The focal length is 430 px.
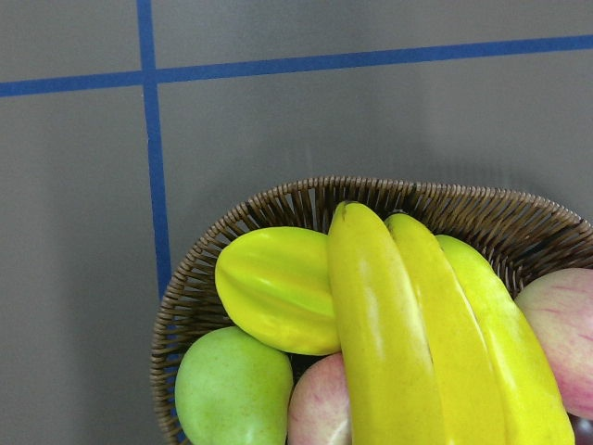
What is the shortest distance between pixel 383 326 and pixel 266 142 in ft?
0.520

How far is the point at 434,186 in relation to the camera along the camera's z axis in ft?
0.850

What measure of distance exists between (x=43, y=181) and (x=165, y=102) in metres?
0.103

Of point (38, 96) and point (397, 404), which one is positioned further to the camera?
point (38, 96)

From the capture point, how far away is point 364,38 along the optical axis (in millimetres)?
304

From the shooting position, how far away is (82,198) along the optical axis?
0.302 metres

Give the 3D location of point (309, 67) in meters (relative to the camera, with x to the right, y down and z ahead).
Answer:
(0.009, -0.109, 0.303)

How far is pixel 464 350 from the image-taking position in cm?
20.4

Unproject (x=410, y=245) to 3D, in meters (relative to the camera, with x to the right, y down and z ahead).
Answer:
(0.063, 0.013, 0.236)

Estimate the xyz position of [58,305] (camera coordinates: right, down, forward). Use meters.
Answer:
(-0.168, 0.060, 0.302)

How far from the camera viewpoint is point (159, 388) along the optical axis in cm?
26.1

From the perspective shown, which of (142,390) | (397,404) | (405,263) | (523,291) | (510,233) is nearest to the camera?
(397,404)

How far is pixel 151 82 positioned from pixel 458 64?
0.716ft

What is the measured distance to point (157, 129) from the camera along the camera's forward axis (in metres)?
0.302

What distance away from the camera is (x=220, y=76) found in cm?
30.2

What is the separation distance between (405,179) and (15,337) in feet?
0.980

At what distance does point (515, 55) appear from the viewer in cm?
30.6

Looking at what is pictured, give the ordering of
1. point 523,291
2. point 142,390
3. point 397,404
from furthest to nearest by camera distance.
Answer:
1. point 142,390
2. point 523,291
3. point 397,404

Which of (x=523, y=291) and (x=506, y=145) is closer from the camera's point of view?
(x=523, y=291)

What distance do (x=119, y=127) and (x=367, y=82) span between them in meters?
0.178

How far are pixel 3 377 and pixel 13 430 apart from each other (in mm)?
39

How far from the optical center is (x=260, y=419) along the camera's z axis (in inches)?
8.67

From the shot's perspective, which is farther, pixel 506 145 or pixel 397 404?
pixel 506 145
